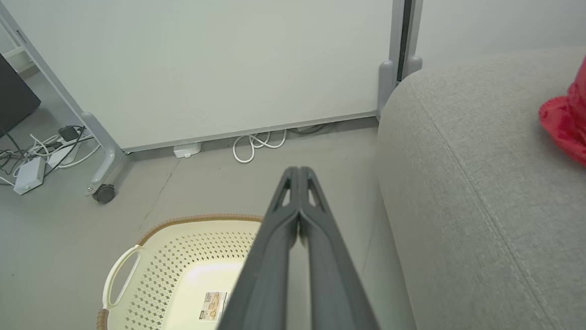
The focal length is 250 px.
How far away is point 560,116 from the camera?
19.4cm

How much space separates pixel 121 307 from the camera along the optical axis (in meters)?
0.42

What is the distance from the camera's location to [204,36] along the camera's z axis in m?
0.63

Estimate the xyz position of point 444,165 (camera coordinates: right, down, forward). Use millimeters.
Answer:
(168, 0, 267)

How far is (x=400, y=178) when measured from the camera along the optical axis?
0.36m

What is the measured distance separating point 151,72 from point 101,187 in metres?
0.41

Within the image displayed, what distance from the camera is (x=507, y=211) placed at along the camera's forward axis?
0.20 m

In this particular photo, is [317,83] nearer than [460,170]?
No

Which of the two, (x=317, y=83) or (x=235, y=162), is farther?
(x=235, y=162)

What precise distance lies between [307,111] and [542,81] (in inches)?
22.53

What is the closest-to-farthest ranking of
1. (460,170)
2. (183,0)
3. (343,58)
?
(460,170), (183,0), (343,58)

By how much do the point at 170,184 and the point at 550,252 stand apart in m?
0.89

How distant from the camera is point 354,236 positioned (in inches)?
22.70

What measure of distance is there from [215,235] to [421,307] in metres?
0.39

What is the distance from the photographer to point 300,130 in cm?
91.0

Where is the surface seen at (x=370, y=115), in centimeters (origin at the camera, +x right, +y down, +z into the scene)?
(25.4, -16.4, 79.7)

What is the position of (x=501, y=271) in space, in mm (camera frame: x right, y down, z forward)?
(162, 83, 182)

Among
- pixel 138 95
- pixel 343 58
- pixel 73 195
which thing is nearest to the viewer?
pixel 343 58

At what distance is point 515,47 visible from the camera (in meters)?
0.63

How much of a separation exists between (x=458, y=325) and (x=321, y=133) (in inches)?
28.32

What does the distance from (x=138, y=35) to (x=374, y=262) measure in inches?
31.53

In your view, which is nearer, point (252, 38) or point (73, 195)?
point (252, 38)

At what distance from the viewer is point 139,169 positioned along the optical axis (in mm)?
914
